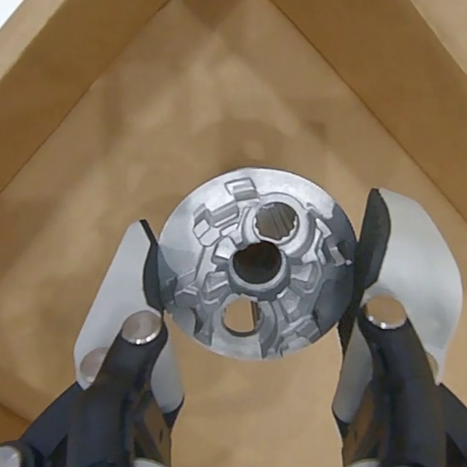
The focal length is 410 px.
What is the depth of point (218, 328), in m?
0.12
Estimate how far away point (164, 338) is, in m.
0.08
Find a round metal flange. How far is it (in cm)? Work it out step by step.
Pixel: (262, 236)
Edge pixels: (256, 168), (256, 359)
Apparent span = 359 - 168 = 191 px
Physical span: about 5.4 cm
Distance from the camera = focal length * physical span / apparent span = 410 * 5.4 / 191 = 11.6 cm
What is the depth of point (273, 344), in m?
0.12
